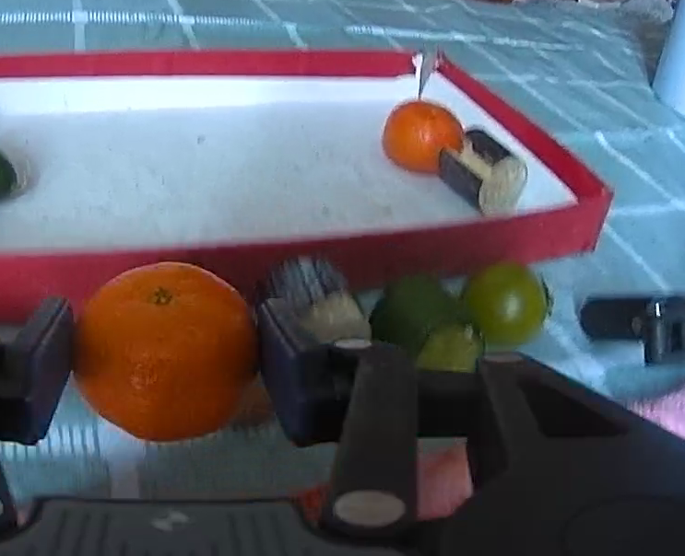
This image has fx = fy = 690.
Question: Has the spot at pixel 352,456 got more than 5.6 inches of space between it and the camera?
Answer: no

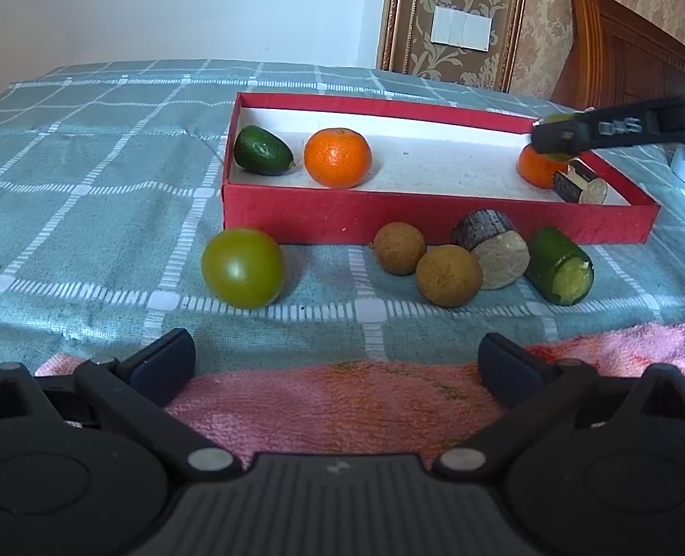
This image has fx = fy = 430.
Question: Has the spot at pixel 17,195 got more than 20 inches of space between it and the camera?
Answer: no

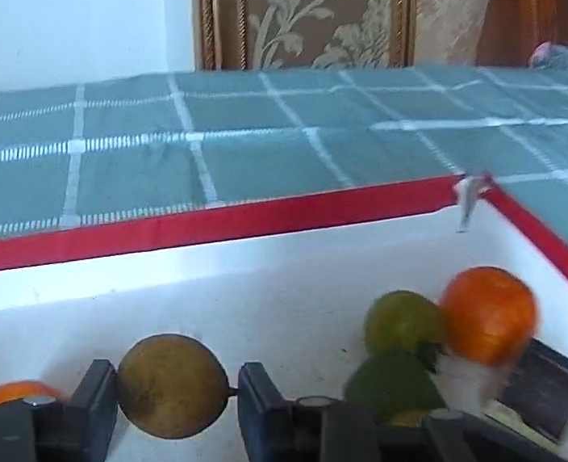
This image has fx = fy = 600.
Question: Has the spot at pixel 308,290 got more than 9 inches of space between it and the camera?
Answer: yes

